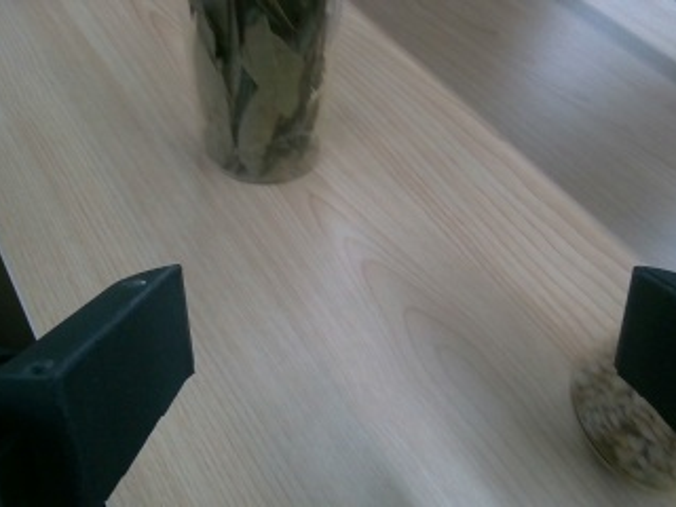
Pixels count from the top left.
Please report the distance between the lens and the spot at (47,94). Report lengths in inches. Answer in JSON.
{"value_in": 10.3}

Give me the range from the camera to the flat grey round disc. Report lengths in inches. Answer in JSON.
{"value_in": null}

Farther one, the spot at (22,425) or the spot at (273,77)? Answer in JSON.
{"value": "spot at (273,77)"}

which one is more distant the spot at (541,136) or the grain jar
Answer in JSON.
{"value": "spot at (541,136)"}

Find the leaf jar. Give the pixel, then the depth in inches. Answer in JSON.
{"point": [260, 87], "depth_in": 8.2}

